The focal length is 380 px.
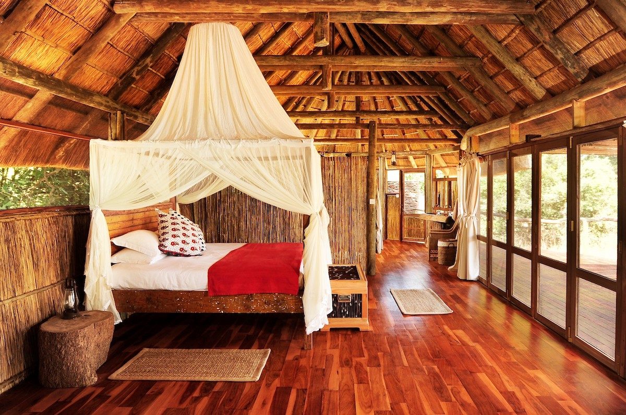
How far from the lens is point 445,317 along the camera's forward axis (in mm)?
3910

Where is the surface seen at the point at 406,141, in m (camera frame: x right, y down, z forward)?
(1.86, -1.33, 7.70)

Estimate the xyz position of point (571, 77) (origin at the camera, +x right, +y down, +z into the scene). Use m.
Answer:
(2.23, -1.12, 3.32)

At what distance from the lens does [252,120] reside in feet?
10.9

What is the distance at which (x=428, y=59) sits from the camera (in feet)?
14.5

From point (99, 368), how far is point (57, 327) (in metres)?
0.48

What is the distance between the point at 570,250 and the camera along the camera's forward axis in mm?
3293

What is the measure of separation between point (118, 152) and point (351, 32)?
3.78 meters

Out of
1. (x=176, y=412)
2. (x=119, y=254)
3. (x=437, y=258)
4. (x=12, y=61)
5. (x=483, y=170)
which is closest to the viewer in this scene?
(x=176, y=412)

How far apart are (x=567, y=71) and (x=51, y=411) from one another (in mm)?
4592

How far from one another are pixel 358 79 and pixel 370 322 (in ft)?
15.4

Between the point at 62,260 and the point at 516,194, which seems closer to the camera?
the point at 62,260

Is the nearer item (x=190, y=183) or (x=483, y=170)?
(x=190, y=183)

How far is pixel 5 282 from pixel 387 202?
313 inches

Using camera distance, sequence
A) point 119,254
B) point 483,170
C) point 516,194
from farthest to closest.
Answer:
1. point 483,170
2. point 516,194
3. point 119,254

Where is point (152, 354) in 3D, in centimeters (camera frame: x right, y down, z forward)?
(-128, 118, 307)

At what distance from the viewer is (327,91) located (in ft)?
17.0

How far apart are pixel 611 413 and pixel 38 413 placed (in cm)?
337

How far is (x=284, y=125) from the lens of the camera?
342 centimetres

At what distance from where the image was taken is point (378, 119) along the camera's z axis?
6.98m

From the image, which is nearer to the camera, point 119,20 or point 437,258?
point 119,20

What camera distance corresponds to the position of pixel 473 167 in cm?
539

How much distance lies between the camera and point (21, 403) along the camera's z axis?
2.40m
